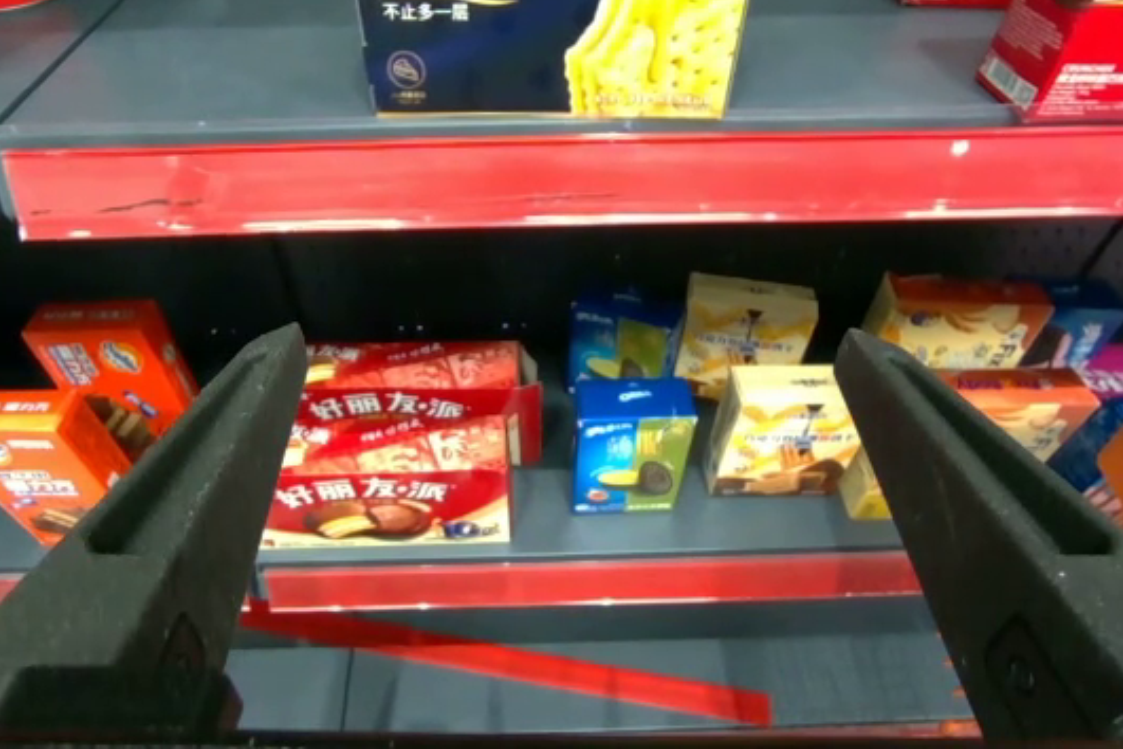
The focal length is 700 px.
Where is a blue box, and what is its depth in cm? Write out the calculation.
Location: (637, 411)
Opposite edges: (578, 446), (690, 446)
Size in pixels = 690 − 578 = 112 px
Actual size ≈ 9.7 cm
Distance from the camera = focal length × actual size / size in pixels = 700 × 9.7 / 112 = 60.6 cm
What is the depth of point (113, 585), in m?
0.071
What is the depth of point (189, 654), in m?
0.079
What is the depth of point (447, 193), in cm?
32.4
